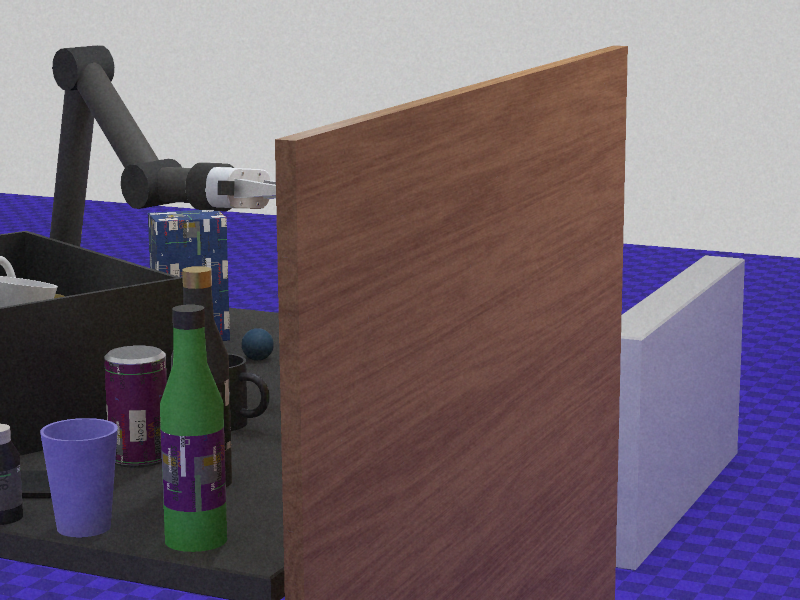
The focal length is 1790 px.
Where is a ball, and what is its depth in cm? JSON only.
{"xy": [257, 344], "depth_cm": 235.5}
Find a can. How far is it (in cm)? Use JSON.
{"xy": [136, 402], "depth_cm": 193.0}
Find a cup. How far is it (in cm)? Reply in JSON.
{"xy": [81, 474], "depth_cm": 172.4}
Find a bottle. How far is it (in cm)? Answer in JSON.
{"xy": [192, 442], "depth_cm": 168.2}
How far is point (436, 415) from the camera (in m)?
1.864
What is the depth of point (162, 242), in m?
2.425
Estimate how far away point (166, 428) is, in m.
1.689
